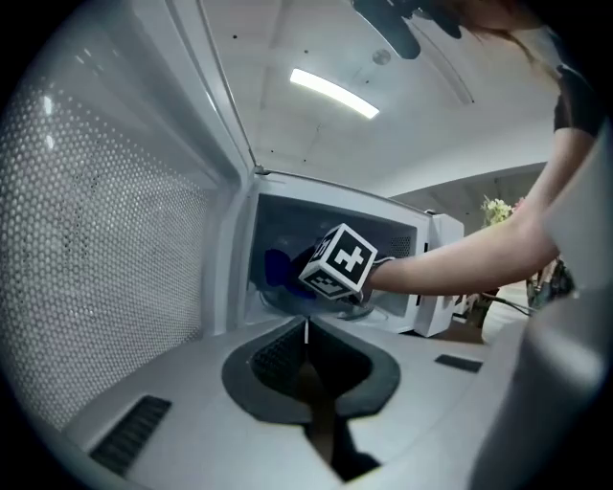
Given pixel column 202, row 229 and pixel column 412, row 252, the farther one from the lens is pixel column 412, row 252.
distance from pixel column 424, row 148 to pixel column 389, row 214 is roughly 315 cm
The Euclidean distance from pixel column 363, row 164 to pixel column 327, row 160 measures 124 cm.
